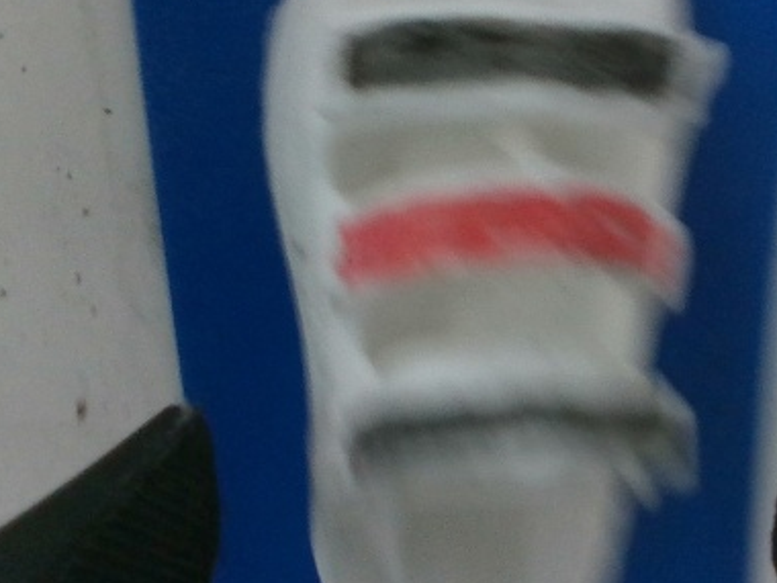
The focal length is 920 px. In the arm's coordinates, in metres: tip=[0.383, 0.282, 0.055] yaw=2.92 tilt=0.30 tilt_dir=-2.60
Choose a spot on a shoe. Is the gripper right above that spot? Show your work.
Shoe: at (497, 144)
Spot straight below the gripper: (468, 466)
Gap right in the picture: about 0.006 m
Gap up in the picture: about 0.044 m
Picture right, in the arm's axes = (cos(yaw), sin(yaw)) = (cos(2.92), sin(2.92)) = (-0.976, 0.220)
Picture up, in the arm's axes = (-sin(yaw), cos(yaw)) = (-0.220, -0.976)
Move = gap right * picture right + gap up * picture up = 0.006 * (-0.976, 0.220) + 0.044 * (-0.220, -0.976) = (-0.016, -0.042) m
New position = tip + move = (0.383, 0.282) + (-0.016, -0.042) = (0.367, 0.240) m
Distance to move = sqrt((-0.016)^2 + (-0.042)^2) = 0.045 m
Lined up (within 0.02 m)? 0.045 >= 0.02, so no
